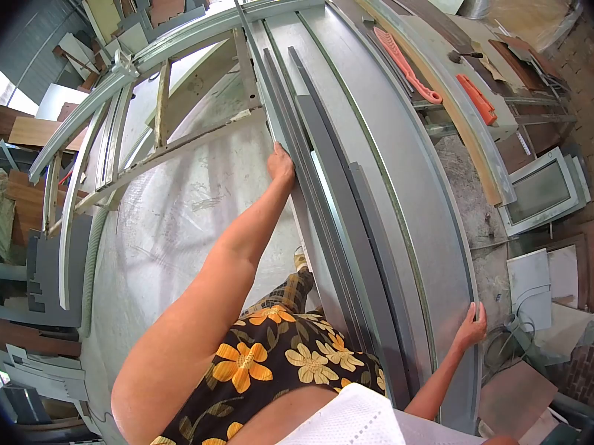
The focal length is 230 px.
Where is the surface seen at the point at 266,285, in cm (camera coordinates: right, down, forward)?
(-17.3, 36.2, 127.4)

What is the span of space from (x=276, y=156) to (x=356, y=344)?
0.464 metres

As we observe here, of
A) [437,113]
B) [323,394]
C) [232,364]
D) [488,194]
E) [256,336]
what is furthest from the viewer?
[437,113]

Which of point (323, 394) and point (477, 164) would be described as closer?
point (323, 394)

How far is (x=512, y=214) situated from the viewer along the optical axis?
3.535 feet

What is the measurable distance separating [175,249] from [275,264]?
66.3 centimetres

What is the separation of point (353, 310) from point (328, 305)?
0.185 feet

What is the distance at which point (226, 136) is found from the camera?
1.416 metres

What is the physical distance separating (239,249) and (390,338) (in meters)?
0.353

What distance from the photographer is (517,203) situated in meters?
1.100

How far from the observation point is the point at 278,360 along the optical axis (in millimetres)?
210

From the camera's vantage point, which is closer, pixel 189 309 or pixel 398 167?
pixel 189 309

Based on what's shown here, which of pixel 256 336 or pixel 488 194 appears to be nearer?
pixel 256 336

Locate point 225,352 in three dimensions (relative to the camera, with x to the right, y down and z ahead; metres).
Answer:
(-0.068, 0.122, 0.184)

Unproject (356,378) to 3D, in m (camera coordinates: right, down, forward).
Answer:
(0.077, 0.207, 0.244)

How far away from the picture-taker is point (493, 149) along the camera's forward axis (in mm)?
394

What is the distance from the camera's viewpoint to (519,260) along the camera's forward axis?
98.7 centimetres

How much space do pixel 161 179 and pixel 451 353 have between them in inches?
70.18

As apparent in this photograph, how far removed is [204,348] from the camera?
17.5cm

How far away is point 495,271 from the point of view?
107.0 centimetres

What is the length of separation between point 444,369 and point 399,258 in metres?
0.286

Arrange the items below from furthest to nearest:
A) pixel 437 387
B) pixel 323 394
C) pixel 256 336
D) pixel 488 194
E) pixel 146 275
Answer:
pixel 146 275
pixel 488 194
pixel 437 387
pixel 256 336
pixel 323 394

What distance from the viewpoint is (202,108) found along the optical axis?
1.448 meters
